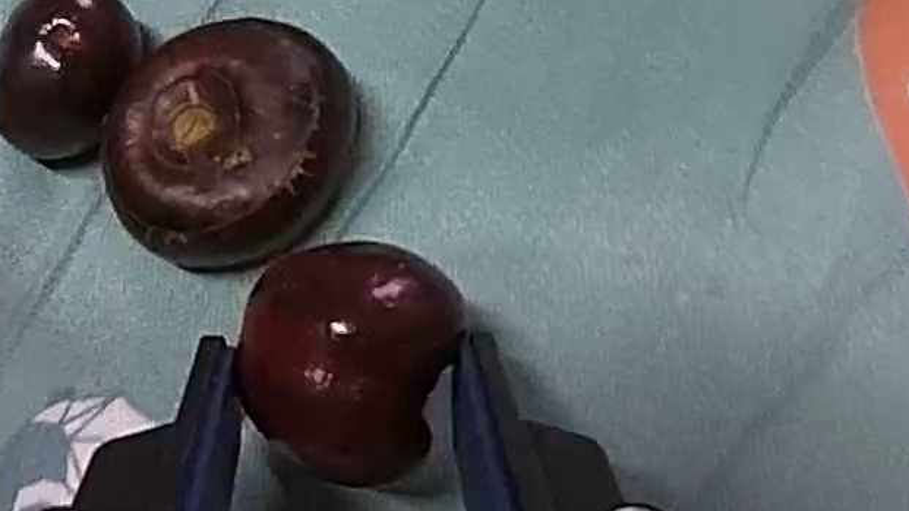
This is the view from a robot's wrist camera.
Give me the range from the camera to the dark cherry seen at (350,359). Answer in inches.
4.2 inches

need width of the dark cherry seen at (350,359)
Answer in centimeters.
2.6 centimeters

